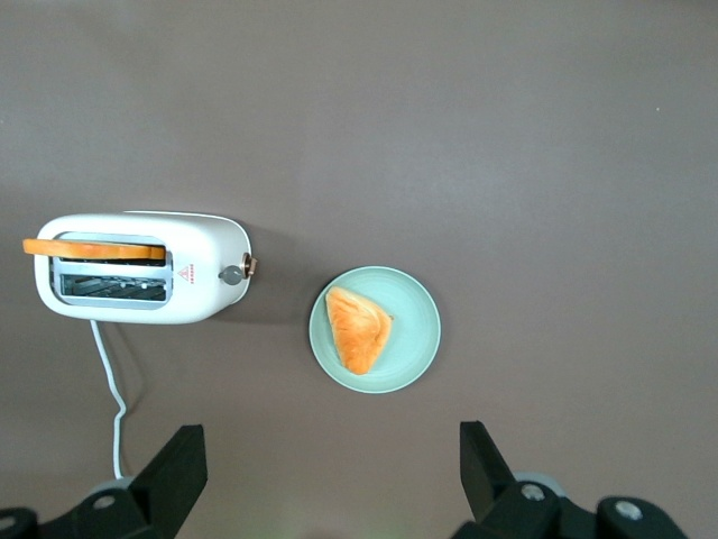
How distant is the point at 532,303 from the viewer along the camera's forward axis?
671mm

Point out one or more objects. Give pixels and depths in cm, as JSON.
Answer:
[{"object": "button", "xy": [229, 274], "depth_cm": 52.9}, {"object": "toaster", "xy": [201, 270], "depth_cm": 51.1}]

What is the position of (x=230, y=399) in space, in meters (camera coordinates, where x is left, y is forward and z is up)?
(0.216, 0.696, -0.208)

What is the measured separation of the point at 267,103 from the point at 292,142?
0.218 ft

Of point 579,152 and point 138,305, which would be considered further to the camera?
point 579,152

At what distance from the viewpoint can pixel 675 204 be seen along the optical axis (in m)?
0.651

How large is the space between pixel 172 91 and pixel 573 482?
34.88 inches

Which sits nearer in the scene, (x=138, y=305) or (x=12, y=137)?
(x=138, y=305)

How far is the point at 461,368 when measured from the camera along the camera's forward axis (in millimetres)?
685

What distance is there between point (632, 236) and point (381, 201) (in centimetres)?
38.7

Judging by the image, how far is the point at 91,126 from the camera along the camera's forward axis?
2.128 feet

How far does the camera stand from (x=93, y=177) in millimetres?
657

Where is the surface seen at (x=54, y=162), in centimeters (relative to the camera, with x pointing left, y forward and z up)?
(47.4, 65.6, 16.6)

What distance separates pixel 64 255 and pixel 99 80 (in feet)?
1.149

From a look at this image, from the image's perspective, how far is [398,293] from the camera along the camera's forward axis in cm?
66.5

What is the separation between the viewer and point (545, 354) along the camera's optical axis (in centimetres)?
68.1

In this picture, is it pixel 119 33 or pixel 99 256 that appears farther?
pixel 119 33

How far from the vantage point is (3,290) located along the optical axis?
680 mm
